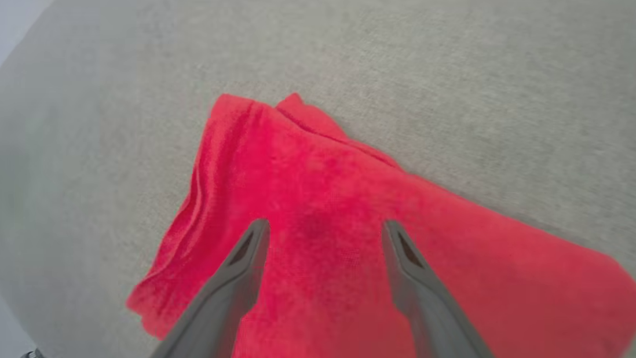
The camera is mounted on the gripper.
Query: How far are the surface at [58, 314] and the surface at [61, 302] from each other (inches)?
Result: 0.4 inches.
Query: Does the surface at [439, 135] lie beyond 9 inches of the camera?
Result: No.
Query: Straight-line distance, the surface at [429, 95] to the surface at [580, 89] (inches)?
Result: 3.5 inches.
